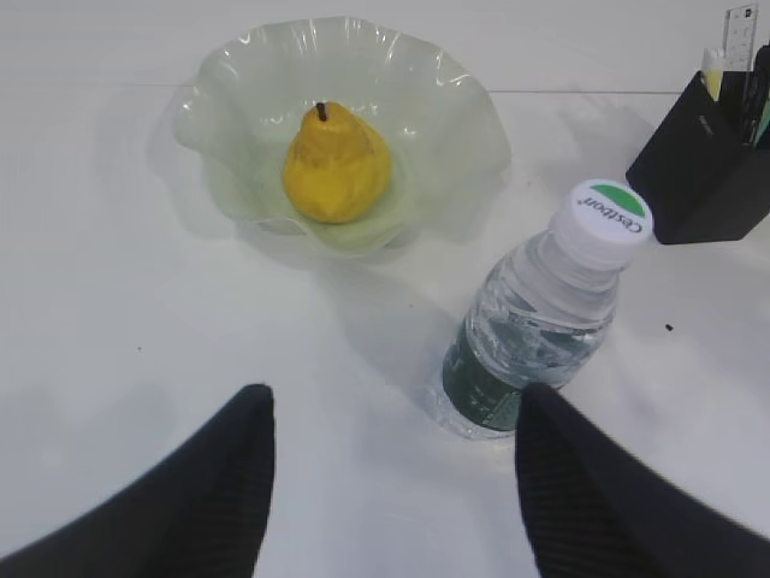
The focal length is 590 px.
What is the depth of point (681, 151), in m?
0.419
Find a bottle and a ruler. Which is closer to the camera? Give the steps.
Bottle: pixel (542, 313), depth: about 24.2 cm
Ruler: pixel (736, 27), depth: about 38.9 cm
Depths: 24.2 < 38.9
Closer to the camera: bottle
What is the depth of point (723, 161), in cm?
38.2
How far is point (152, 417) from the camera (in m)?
0.322
